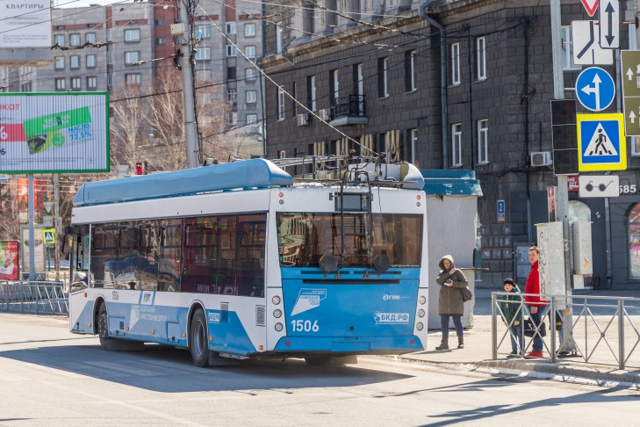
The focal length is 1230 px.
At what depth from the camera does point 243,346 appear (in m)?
17.0

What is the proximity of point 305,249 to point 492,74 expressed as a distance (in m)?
27.1

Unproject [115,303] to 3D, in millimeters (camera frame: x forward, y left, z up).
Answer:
(22156, 3682, -1620)

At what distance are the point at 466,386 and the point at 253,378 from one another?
9.84 feet

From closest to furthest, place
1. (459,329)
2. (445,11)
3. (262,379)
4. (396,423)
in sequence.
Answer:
(396,423), (262,379), (459,329), (445,11)

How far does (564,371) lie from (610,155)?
11.8 feet

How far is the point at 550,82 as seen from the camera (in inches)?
1628

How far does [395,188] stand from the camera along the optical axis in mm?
17625

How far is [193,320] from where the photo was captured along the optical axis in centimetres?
1888

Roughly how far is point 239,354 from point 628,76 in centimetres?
674

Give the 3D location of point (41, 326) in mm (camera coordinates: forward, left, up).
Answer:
(31344, 7086, -2872)

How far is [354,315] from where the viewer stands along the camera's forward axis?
16.9m

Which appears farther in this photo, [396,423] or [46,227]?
[46,227]

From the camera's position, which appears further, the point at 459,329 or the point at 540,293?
the point at 459,329

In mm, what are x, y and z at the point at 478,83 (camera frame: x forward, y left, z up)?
(43562, -5623, 4614)

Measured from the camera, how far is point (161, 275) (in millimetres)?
20109

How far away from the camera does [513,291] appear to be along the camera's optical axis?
756 inches

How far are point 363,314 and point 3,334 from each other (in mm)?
12905

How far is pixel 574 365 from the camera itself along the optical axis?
17047 millimetres

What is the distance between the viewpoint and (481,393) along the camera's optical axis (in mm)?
15070

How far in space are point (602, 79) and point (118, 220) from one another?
8.92m

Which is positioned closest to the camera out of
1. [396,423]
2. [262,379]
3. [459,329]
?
[396,423]
